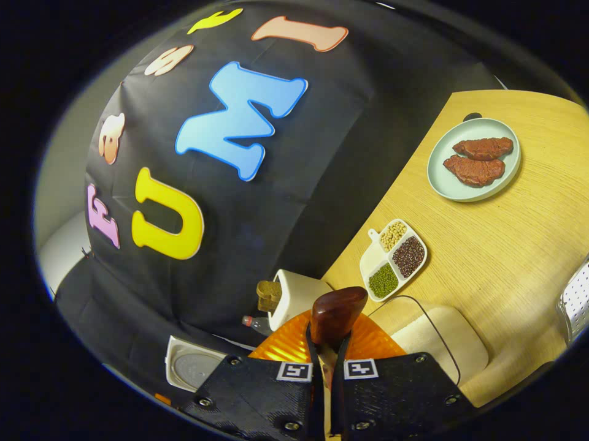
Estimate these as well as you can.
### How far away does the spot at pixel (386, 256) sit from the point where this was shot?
383 millimeters

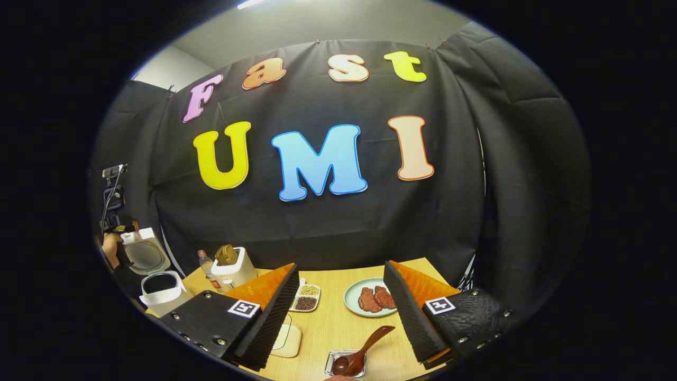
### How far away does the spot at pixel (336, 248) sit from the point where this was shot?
675 millimeters

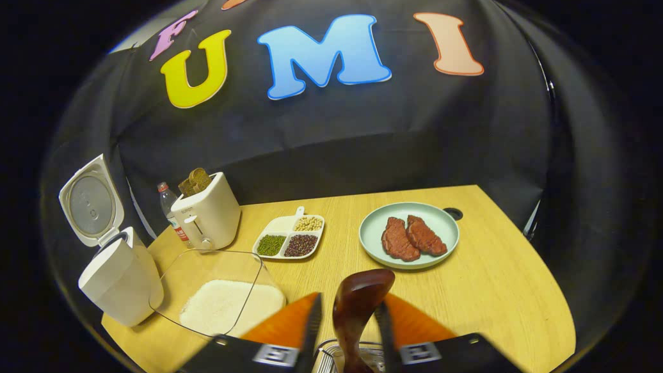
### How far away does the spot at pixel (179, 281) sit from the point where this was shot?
384 millimeters

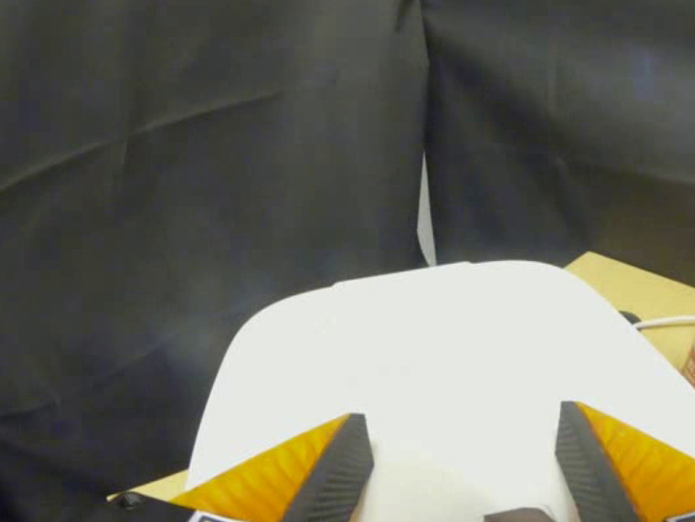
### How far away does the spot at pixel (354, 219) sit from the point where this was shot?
592 millimeters

